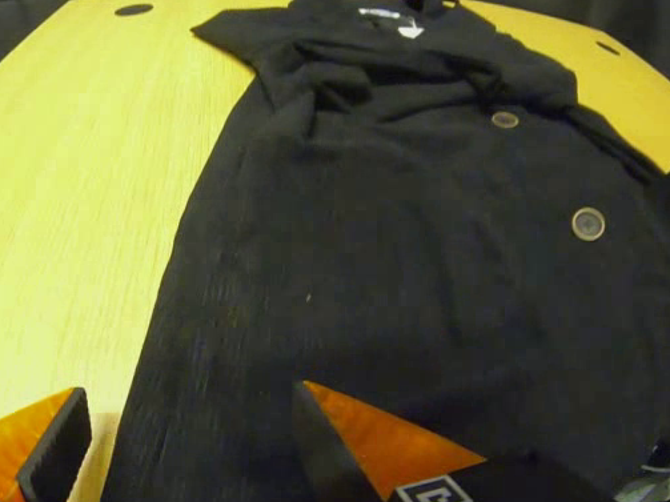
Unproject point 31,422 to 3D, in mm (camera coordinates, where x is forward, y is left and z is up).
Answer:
(91, 83, -62)

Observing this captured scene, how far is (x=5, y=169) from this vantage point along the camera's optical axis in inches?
8.10

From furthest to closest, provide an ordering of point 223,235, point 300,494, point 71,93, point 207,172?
point 71,93 → point 207,172 → point 223,235 → point 300,494

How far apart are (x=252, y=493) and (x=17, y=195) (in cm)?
22.1

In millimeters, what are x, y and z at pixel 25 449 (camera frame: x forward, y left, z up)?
(78, 74, -64)

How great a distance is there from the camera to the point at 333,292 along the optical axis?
0.18 m

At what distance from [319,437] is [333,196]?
5.31 inches

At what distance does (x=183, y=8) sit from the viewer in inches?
16.86

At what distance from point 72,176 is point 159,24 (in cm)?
30.2

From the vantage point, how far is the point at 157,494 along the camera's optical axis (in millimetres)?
113

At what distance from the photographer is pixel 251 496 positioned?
0.12 meters

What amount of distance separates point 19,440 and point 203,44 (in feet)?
1.31

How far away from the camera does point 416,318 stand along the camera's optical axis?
0.584 ft

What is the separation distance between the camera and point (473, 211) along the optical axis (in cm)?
22.5

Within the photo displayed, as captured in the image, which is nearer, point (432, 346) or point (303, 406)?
point (303, 406)

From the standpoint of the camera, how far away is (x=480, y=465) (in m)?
0.09

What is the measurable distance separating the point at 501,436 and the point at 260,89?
11.00 inches

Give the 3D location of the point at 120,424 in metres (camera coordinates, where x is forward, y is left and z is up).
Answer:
(0.127, 0.071, -0.074)

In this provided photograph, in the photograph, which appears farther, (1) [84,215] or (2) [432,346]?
(1) [84,215]

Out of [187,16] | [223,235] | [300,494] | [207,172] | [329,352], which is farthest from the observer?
[187,16]

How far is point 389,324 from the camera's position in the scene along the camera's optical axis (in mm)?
175

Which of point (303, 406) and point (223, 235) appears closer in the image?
point (303, 406)

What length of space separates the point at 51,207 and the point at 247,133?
5.02 inches
